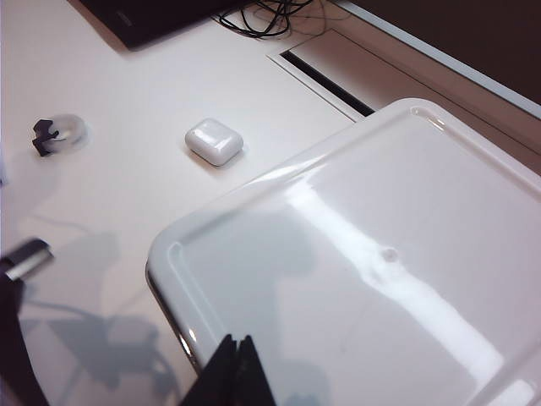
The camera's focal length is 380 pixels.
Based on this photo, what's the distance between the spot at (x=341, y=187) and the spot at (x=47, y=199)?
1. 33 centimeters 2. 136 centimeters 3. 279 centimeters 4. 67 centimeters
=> 1
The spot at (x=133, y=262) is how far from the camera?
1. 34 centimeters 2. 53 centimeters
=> 1
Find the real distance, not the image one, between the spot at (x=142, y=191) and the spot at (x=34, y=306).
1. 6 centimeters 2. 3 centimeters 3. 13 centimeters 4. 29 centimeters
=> 3
